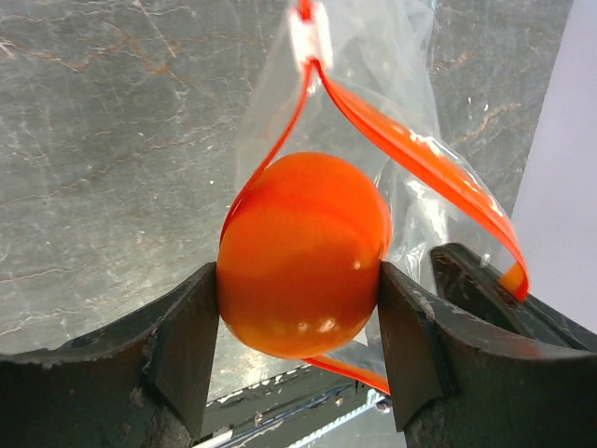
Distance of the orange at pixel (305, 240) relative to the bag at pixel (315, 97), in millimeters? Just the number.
233

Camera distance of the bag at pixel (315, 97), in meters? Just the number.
0.323

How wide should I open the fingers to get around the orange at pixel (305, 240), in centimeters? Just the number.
5.8

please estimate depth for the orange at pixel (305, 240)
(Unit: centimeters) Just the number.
12.2

